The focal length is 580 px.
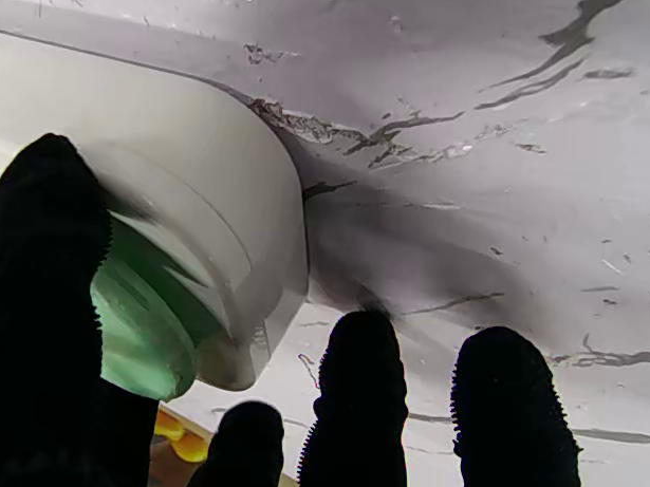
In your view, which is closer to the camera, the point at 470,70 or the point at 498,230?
the point at 470,70

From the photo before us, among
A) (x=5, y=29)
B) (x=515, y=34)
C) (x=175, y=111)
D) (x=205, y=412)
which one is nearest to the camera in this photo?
(x=515, y=34)

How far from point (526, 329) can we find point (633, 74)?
2.56 inches

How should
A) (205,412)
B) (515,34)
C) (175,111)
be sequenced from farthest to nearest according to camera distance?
(205,412) → (175,111) → (515,34)

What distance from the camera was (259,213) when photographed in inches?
4.44

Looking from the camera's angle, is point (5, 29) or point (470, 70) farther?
point (5, 29)

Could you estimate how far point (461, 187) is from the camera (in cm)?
11.1

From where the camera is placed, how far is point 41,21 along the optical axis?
126mm

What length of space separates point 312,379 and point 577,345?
110 mm

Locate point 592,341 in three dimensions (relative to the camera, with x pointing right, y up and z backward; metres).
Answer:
(0.051, -0.020, -0.129)

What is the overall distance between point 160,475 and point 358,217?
589 mm

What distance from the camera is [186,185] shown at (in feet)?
0.338

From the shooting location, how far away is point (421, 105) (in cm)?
10.0

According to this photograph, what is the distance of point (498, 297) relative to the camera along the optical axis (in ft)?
0.429

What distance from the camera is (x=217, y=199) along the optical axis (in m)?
0.106

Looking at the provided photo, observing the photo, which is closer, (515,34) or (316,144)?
(515,34)

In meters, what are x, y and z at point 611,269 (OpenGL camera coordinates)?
(0.047, -0.005, -0.111)

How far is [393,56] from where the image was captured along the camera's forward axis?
3.75 inches

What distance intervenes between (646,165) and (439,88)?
30 mm

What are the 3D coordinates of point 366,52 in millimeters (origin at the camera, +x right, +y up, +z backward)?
(6, 31, -97)

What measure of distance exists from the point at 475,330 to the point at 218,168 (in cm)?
7.4

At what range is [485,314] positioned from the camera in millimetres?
138

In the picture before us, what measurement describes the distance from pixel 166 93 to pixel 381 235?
0.055 metres
